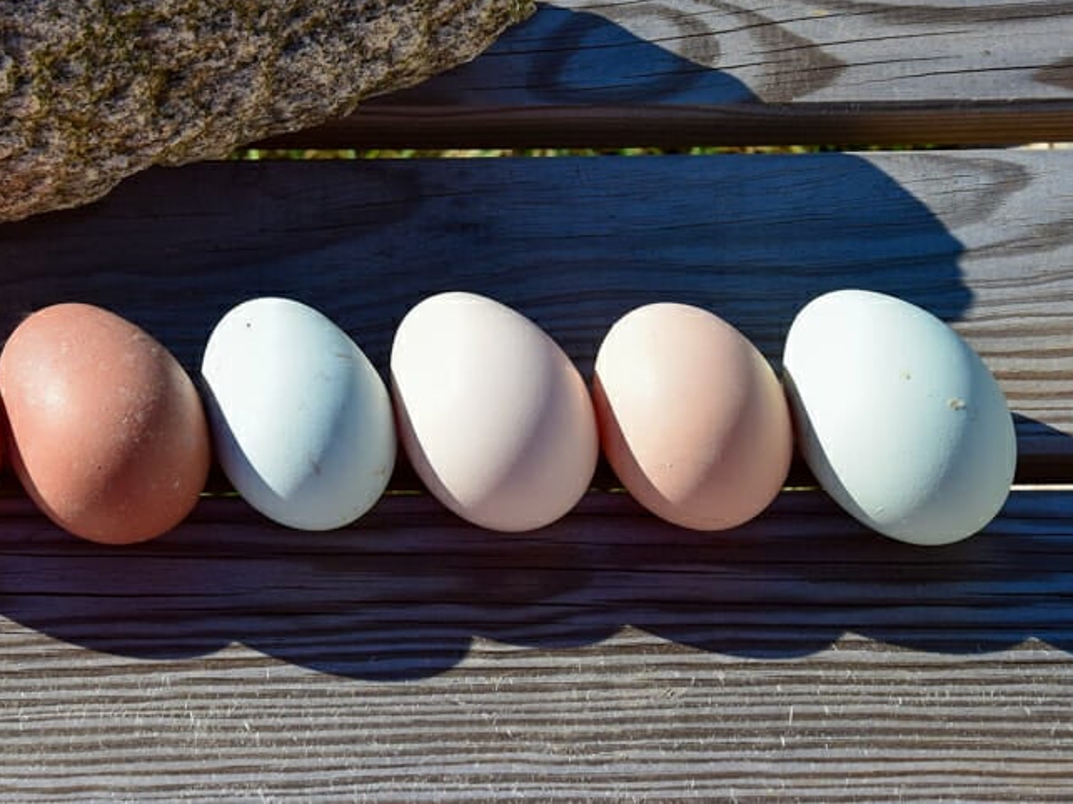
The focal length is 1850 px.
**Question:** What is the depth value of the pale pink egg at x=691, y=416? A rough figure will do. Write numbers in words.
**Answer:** Forty-one centimetres

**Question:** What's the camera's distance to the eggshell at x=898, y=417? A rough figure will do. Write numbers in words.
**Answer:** Forty-one centimetres

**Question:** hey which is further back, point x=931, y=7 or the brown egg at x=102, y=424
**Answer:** Point x=931, y=7

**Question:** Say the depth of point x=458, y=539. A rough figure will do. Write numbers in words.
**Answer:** Forty-four centimetres

